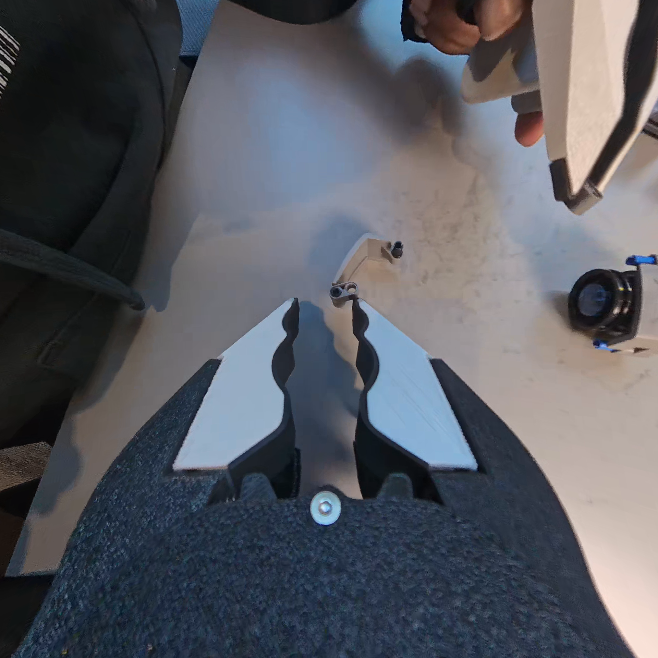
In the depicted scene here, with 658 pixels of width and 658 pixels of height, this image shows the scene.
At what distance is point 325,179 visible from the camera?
182 millimetres

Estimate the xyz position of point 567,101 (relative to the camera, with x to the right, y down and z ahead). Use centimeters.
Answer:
(7.9, -7.5, 9.1)

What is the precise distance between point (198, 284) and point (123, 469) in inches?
5.34

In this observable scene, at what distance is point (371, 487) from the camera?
0.477ft

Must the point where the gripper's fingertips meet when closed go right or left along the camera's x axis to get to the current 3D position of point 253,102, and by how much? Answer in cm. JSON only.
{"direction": "left", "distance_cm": 5.4}

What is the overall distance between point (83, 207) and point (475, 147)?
0.743 ft

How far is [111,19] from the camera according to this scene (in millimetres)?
144

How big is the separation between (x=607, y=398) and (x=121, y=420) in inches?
10.62

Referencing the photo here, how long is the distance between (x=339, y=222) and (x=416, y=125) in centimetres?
8.4

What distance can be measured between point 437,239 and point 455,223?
15mm

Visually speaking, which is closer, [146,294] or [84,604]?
[84,604]

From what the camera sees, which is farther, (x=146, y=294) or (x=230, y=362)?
(x=146, y=294)

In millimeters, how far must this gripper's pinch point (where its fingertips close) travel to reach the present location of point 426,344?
60

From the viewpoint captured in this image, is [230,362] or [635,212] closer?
[230,362]

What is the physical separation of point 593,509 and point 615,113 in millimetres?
168

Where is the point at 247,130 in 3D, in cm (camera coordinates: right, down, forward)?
(-5.7, -14.0, 19.4)

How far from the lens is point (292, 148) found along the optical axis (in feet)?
0.616

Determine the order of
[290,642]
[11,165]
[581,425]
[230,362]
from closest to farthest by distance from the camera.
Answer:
1. [290,642]
2. [230,362]
3. [11,165]
4. [581,425]

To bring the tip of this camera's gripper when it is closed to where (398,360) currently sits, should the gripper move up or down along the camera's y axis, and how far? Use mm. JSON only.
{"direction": "down", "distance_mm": 25}

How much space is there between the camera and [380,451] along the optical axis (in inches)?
2.78

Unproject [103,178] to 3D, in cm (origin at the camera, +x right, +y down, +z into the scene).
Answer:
(-12.0, -8.0, 14.7)

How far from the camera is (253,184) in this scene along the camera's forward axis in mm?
186

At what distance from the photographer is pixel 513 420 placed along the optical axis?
14.5cm

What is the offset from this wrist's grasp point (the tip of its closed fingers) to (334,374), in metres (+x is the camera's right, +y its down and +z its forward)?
(0.003, 0.041, 0.006)

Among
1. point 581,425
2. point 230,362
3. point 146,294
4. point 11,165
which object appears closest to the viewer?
point 230,362

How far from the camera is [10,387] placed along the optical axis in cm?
13.4

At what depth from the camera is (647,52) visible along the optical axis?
92mm
